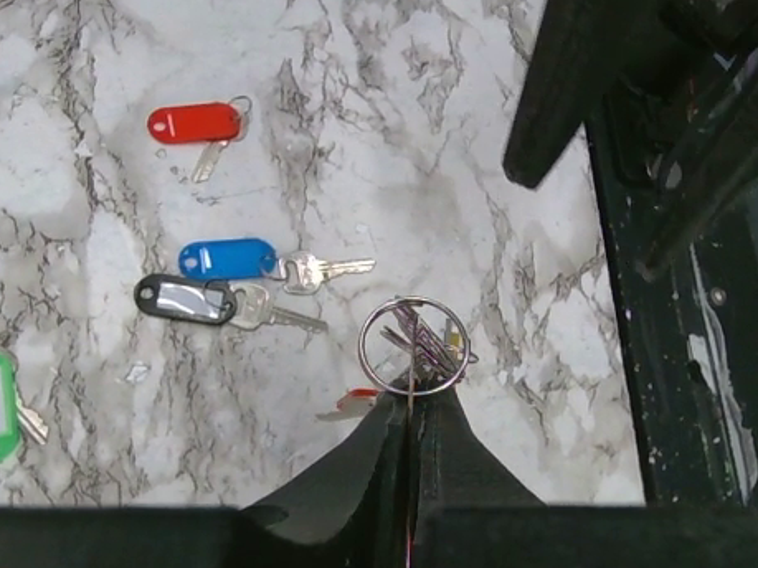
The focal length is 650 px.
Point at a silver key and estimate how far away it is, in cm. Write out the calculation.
Position in the image: (306, 273)
Endpoints: (284, 273), (360, 273)
Size in pixels = 360 - 284 = 76 px
Physical size ≈ 4.1 cm
Depth = focal length × physical size / size in pixels = 650 × 4.1 / 76 = 35.1 cm
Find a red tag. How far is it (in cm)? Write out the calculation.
Position in the image: (210, 123)
Endpoints: (147, 126), (239, 120)
Size in pixels = √((239 - 147)² + (126 - 120)²) = 92 px
Physical size ≈ 4.8 cm
Depth = focal length × physical size / size in pixels = 650 × 4.8 / 92 = 33.9 cm
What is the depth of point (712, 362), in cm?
42.8
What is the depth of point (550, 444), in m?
0.368
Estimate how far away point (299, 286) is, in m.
0.347
